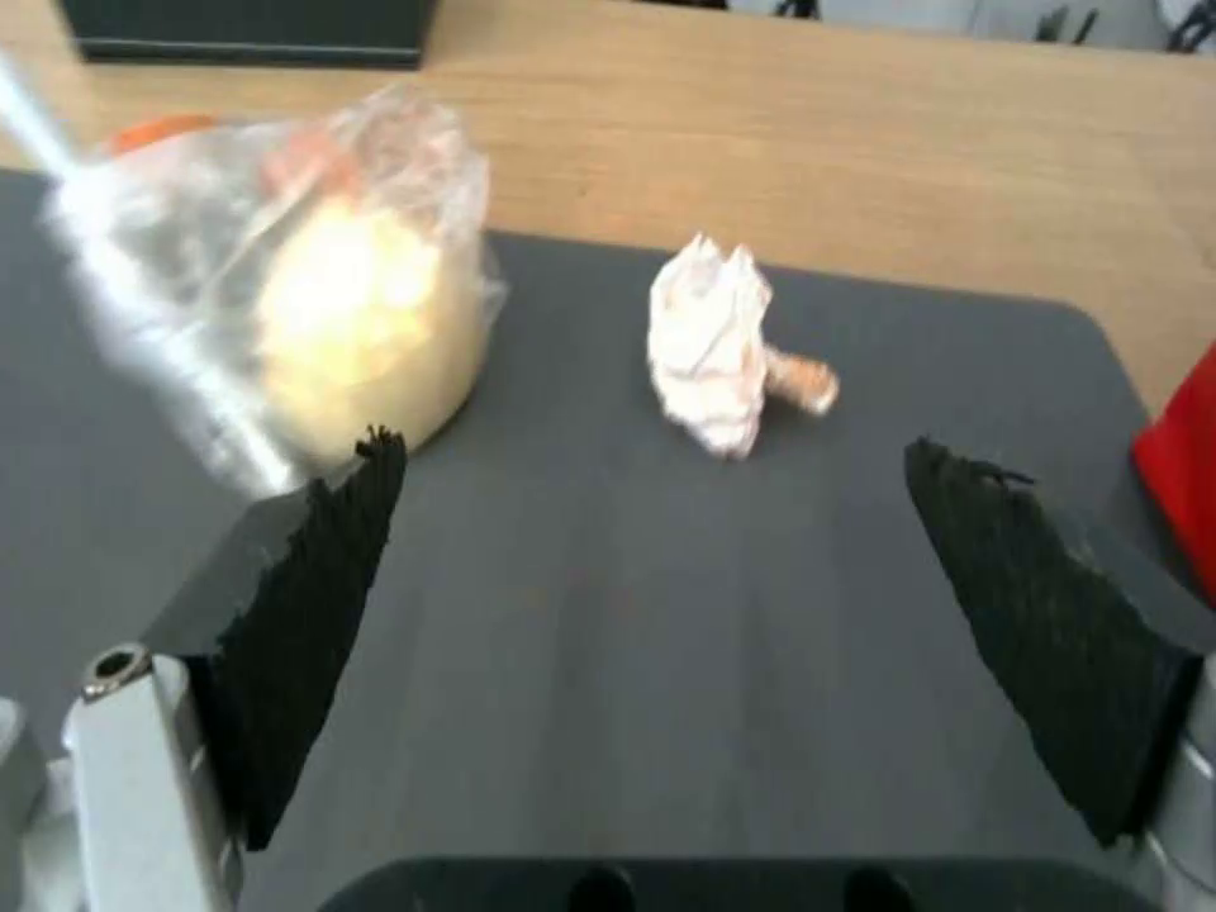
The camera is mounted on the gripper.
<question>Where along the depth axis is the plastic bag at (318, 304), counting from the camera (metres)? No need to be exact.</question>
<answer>I'd say 0.18 m.</answer>
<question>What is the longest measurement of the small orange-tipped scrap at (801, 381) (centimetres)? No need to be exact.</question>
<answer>It's about 3 cm long.</answer>
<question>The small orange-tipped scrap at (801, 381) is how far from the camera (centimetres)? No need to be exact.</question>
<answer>Roughly 22 cm.</answer>
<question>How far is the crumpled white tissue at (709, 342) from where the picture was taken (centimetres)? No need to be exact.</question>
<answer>I'd say 21 cm.</answer>
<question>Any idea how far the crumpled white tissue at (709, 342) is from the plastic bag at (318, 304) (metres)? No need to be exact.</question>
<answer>The distance is about 0.12 m.</answer>
